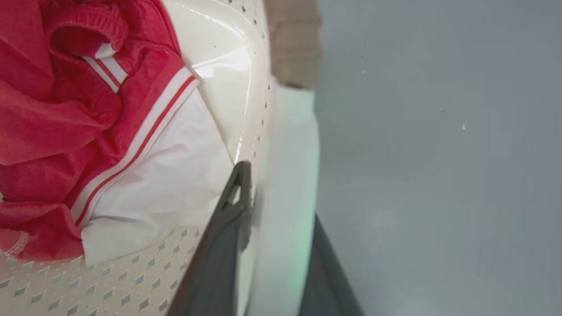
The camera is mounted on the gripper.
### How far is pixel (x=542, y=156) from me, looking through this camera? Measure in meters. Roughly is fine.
The camera sees pixel (x=542, y=156) at a depth of 0.24 m.

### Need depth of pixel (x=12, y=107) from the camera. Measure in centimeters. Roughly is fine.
Relative to the camera, pixel (x=12, y=107) sits at a depth of 16 cm.

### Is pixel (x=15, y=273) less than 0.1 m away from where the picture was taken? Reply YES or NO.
NO

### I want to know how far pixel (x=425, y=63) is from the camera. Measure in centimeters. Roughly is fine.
Pixel (x=425, y=63) sits 22 cm from the camera.

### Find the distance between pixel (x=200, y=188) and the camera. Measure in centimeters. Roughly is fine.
Pixel (x=200, y=188) lies at roughly 23 cm from the camera.

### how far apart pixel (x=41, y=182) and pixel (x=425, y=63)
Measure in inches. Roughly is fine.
Measured point to point, pixel (x=41, y=182) and pixel (x=425, y=63) are 12 in apart.

